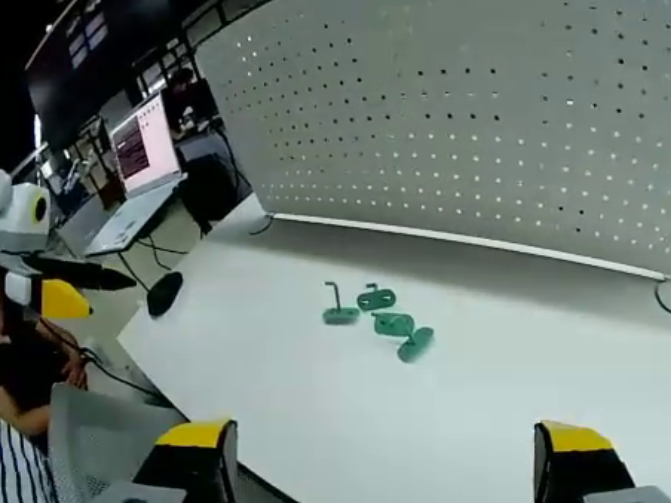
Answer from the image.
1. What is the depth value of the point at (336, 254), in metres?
It's roughly 0.471 metres from the lens.
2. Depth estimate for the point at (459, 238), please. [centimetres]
It's 40.7 centimetres away.
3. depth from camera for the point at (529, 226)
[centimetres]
I'd estimate 33.0 centimetres.
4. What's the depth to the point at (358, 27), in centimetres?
Roughly 28.5 centimetres from the viewpoint.
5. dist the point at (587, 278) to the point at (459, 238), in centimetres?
Around 18.3 centimetres.
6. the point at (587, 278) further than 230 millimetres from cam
Yes.
